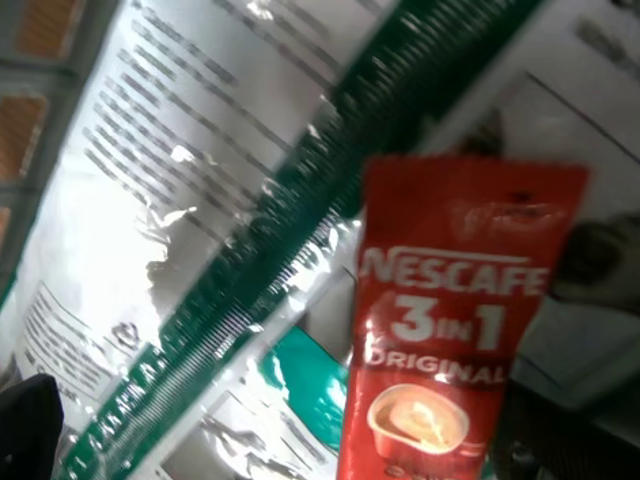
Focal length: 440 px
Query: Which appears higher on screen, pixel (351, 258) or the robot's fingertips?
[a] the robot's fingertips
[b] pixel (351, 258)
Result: b
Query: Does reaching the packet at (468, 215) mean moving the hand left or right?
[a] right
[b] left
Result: a
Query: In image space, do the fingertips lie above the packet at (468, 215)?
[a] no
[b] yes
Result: a
